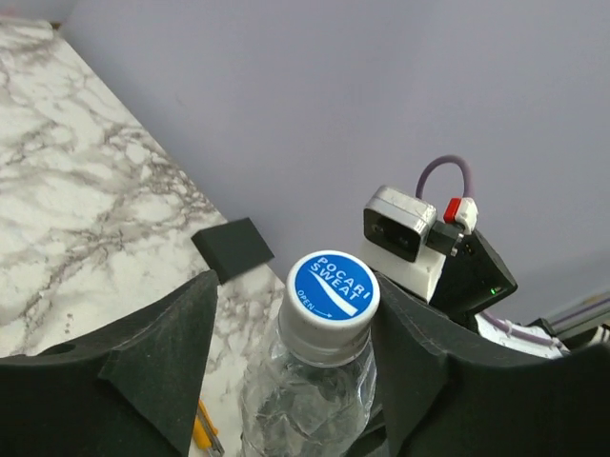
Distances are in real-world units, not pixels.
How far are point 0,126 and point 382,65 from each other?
1.845 feet

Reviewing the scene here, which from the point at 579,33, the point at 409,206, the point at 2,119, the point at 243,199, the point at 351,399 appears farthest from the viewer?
the point at 243,199

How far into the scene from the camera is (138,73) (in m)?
0.722

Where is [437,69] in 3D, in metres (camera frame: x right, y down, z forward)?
(0.211, -0.266, 0.604)

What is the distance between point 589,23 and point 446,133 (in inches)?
9.40

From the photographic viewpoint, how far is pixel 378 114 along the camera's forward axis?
0.651 m

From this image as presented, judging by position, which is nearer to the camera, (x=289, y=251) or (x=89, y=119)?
(x=89, y=119)

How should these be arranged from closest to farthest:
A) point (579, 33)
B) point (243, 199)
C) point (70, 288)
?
point (70, 288) < point (579, 33) < point (243, 199)

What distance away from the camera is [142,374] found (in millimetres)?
81

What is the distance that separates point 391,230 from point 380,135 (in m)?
0.462

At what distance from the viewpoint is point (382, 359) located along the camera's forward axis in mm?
118

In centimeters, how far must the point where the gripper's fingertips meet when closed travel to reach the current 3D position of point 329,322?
3.7

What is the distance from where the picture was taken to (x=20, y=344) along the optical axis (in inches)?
14.43

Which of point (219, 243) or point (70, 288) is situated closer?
point (70, 288)

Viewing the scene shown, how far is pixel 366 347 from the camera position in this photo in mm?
141

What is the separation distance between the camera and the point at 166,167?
703 millimetres

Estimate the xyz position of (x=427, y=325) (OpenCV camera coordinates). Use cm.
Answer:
(2.9, 2.3, 9.1)

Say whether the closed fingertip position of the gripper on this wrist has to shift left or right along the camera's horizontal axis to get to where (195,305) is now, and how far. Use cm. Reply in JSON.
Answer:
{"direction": "left", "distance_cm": 2.9}

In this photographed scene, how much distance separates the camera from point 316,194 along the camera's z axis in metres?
0.732

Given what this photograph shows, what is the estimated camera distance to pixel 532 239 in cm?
66.9

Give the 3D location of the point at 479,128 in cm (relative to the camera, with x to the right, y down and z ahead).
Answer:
(28.7, -17.6, 62.1)

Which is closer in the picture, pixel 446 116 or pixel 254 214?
pixel 446 116

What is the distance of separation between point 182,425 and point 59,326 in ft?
1.245

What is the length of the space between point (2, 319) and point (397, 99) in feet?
2.019

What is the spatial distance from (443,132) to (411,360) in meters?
0.622

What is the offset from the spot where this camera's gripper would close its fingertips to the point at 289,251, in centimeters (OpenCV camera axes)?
(-3.3, 2.1, 64.4)

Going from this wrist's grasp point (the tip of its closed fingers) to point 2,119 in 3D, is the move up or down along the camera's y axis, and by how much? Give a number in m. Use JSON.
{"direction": "up", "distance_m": 0.170}
